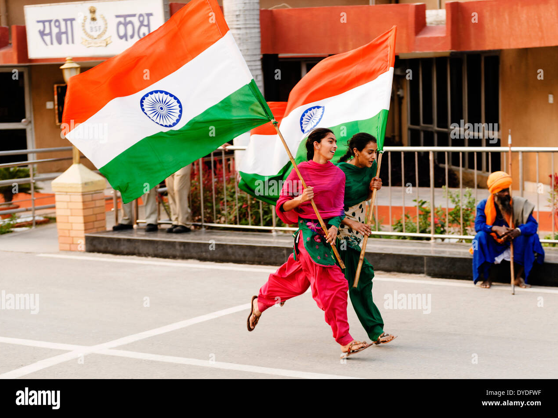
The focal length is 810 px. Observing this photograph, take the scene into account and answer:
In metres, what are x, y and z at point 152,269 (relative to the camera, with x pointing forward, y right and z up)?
(10.07, -1.57, -0.76)

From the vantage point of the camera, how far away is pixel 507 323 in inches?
281

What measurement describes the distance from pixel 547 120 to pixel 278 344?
430 inches

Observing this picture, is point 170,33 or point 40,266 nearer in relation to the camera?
point 170,33

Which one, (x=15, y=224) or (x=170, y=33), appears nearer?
(x=170, y=33)

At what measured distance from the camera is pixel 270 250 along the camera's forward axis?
32.8 feet

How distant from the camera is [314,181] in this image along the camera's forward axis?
6.17m

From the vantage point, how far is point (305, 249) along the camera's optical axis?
6.25 meters

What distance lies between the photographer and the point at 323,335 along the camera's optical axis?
6.95 metres

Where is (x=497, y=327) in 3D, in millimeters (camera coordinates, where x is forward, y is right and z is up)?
(7009, 1894, -1030)

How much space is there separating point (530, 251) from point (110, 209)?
372 inches

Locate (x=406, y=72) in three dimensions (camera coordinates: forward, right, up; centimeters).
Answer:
(1967, 311, 332)

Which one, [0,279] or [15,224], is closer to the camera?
[0,279]

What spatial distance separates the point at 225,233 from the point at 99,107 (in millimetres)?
4232

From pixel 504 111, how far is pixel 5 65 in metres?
13.1

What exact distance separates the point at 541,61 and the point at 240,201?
784 centimetres

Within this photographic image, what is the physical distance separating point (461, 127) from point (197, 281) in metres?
10.8

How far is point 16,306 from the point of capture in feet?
27.1

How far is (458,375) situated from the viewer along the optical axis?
5696 millimetres

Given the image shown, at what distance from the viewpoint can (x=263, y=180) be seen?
8.12 m

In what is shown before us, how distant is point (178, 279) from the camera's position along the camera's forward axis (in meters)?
9.46
